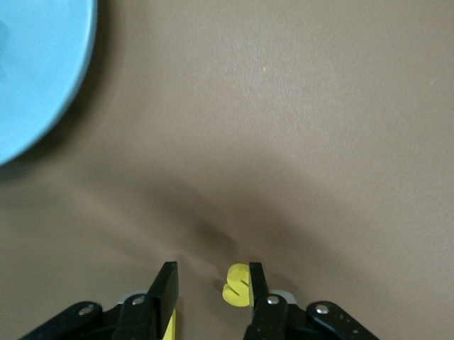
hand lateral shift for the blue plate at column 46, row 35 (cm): 9.8 to the left
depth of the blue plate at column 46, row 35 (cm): 16.1
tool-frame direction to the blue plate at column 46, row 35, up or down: up
